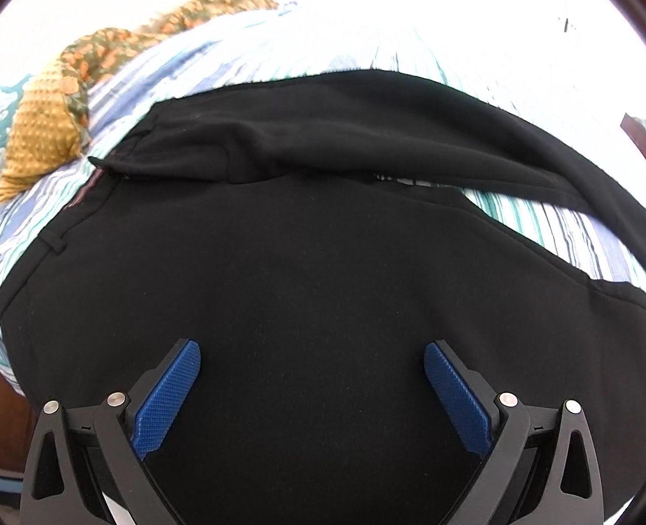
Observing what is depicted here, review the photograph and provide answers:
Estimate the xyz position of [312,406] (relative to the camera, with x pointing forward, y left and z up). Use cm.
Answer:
(9.8, 0.4, -5.9)

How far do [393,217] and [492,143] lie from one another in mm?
158

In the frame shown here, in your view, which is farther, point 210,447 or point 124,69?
point 124,69

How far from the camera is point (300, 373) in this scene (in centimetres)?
10.6

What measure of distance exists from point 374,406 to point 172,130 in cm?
27.0

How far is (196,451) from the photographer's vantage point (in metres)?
0.086

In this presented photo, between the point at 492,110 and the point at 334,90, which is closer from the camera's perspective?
the point at 492,110

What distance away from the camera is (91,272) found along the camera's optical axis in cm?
13.4

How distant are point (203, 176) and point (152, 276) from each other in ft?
0.270

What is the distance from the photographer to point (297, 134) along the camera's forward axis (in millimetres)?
184

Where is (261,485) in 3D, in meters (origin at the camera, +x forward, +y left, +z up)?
(0.080, 0.024, -0.091)

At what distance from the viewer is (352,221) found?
0.474 feet

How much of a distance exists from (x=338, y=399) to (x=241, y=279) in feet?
0.241

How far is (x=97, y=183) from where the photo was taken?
19.0 centimetres

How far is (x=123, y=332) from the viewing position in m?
0.114

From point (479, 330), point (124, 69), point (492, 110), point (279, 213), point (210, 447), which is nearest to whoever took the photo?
point (210, 447)

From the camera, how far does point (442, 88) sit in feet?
0.680

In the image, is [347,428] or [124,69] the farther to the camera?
[124,69]

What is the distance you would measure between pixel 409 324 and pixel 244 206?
0.113 metres

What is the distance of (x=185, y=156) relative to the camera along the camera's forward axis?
18.4 cm

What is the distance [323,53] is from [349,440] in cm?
49.9

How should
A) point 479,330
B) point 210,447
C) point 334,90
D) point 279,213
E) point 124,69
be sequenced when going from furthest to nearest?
point 124,69 → point 334,90 → point 279,213 → point 479,330 → point 210,447

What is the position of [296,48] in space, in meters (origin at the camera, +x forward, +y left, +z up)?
(0.377, 0.044, 0.392)
